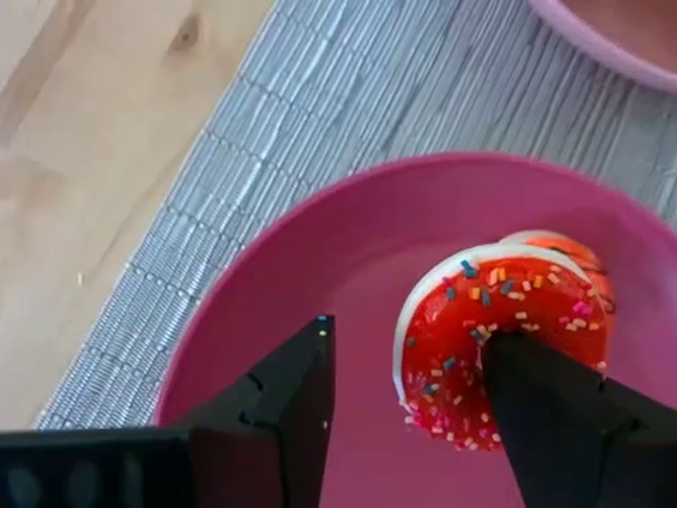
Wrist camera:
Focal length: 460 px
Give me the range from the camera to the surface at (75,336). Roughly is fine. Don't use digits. seventeen centimetres
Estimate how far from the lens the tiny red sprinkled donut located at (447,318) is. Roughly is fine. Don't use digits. nine centimetres
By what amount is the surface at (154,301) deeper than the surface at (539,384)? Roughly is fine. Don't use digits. nine centimetres
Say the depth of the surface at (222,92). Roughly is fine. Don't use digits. eighteen centimetres
